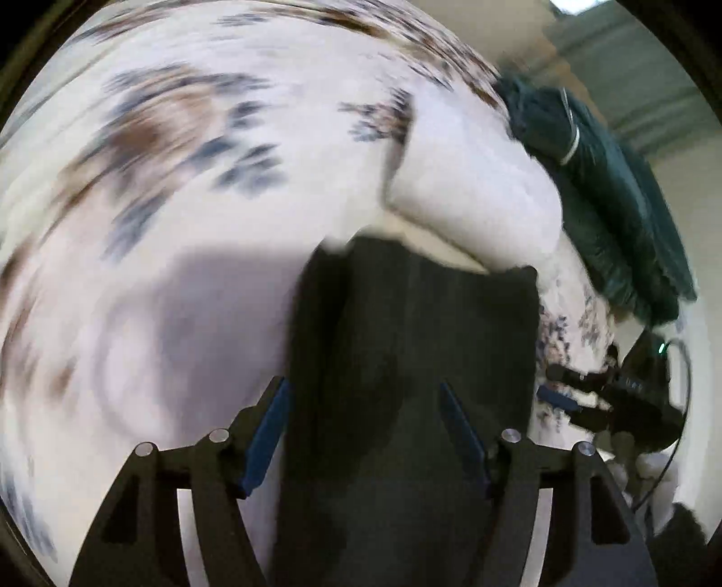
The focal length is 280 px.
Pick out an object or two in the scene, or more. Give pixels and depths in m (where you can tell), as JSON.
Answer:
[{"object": "floral-printed white tablecloth", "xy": [181, 203], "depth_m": 0.128}, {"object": "dark folded cloth garment", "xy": [415, 361]}]

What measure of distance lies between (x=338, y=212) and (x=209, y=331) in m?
0.112

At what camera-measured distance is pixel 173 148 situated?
0.126m

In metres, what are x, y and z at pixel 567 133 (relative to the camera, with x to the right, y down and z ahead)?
(0.387, -0.323, 0.335)

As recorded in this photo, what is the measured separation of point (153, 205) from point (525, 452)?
0.203m

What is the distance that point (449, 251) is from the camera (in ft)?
0.751

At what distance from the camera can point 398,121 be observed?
0.232 meters

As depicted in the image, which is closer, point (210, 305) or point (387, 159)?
point (210, 305)

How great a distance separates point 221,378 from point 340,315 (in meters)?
0.078

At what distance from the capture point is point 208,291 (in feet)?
0.432

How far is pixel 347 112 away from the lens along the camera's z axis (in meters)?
0.201

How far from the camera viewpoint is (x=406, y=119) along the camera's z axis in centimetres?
23.9

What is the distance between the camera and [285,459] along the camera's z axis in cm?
13.2

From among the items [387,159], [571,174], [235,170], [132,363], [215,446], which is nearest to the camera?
[215,446]

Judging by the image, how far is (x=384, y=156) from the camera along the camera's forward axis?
0.212 m

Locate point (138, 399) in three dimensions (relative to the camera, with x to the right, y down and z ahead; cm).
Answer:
(-11.5, 4.9, 10.1)

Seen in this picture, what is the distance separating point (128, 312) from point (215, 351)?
55 mm

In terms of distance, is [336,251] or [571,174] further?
[571,174]
